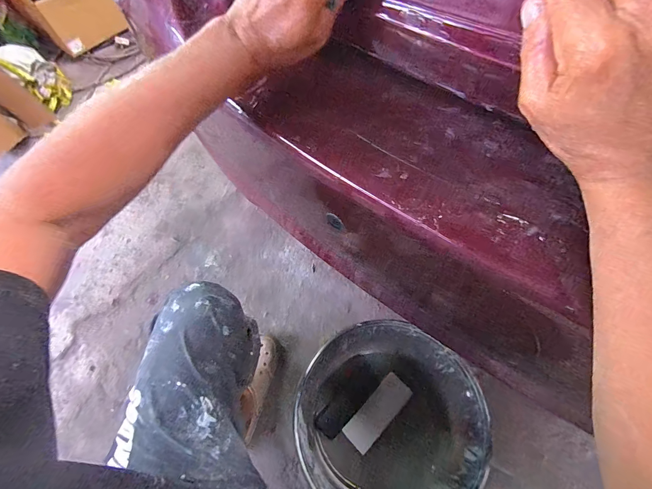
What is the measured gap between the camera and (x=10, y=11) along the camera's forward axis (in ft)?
4.17

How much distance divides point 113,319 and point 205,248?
31.8 cm

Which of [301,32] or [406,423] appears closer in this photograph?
[301,32]

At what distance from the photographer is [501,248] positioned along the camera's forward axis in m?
0.25

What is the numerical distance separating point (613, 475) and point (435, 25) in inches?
12.83

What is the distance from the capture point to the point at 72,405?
32.01 inches

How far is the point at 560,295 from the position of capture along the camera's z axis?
9.06 inches

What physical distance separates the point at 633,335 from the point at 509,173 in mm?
136

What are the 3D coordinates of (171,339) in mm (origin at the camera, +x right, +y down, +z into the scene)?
(-204, 125, 425)

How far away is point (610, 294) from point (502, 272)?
6.4 centimetres

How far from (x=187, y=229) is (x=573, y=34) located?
3.414ft

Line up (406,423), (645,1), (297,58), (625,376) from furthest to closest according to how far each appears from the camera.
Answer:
(406,423), (297,58), (625,376), (645,1)

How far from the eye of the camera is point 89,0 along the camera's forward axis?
124.1cm

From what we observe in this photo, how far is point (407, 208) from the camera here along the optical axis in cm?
27.0

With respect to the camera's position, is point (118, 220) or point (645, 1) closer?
point (645, 1)

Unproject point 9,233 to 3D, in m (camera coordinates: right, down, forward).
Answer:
(-0.237, -0.009, 0.240)

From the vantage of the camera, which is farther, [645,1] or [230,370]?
[230,370]

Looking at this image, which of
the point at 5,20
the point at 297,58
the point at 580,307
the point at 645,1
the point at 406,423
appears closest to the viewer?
the point at 645,1

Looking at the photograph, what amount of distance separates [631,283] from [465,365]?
0.40 m

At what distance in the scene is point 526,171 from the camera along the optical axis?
10.04 inches

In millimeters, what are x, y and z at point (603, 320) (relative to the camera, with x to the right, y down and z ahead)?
(173, 48, 201)

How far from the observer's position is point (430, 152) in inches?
10.97

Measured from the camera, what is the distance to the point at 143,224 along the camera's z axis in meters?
1.03
